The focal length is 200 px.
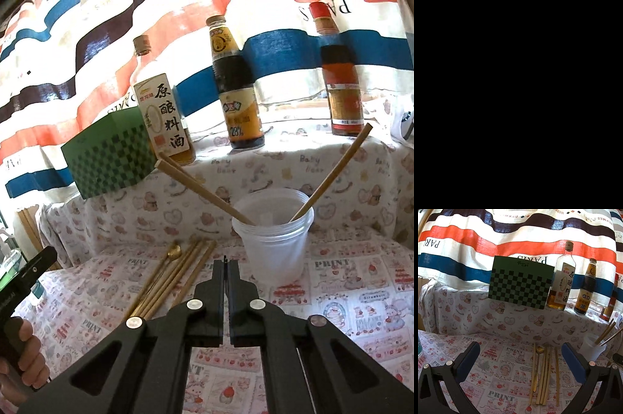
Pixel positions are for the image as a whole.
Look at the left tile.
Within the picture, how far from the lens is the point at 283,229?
0.180 m

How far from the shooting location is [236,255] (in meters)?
0.312

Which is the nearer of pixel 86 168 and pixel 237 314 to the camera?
pixel 237 314

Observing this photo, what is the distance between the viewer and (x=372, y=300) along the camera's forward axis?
0.150m

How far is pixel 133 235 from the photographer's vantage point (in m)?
0.412

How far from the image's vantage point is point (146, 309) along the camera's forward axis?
0.249 metres

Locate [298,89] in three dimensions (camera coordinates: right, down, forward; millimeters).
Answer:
(117, -158, 205)

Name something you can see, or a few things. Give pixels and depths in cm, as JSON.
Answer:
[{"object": "translucent white plastic cup", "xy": [272, 242], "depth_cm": 18.7}]

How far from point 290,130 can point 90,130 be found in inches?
14.33

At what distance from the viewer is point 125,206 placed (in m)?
0.369

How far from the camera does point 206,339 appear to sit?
0.208ft

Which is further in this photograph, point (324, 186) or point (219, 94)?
point (219, 94)

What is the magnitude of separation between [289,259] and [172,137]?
25.2 centimetres

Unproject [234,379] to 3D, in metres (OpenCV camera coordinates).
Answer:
(0.022, 0.171, 0.137)

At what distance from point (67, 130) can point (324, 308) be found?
2.085 feet

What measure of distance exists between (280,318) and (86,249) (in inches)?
24.39

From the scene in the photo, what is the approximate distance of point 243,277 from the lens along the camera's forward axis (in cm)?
26.7

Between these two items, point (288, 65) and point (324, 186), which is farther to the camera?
point (288, 65)
